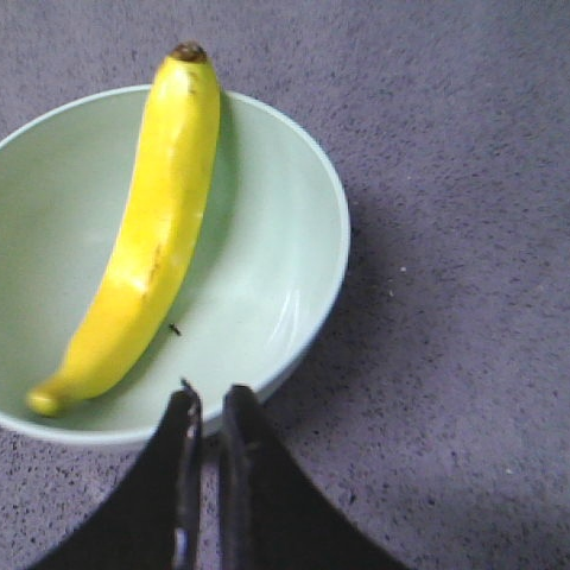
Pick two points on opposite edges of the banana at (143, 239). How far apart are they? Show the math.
Physical size ≈ 17.8 cm
Edge pixels: (80, 399), (213, 67)
Size in the image = √((213 − 80)² + (399 − 67)²) = 358 px
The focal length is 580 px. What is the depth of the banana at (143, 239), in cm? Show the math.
Depth = focal length × physical size ÷ size in the image = 580 × 17.8 ÷ 358 = 28.8 cm
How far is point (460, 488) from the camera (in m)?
0.271
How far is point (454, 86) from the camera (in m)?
0.421
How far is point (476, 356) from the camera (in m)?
0.305
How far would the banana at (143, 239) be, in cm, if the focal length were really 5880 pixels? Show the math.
Depth = focal length × physical size ÷ size in the image = 5880 × 17.8 ÷ 358 = 292.4 cm
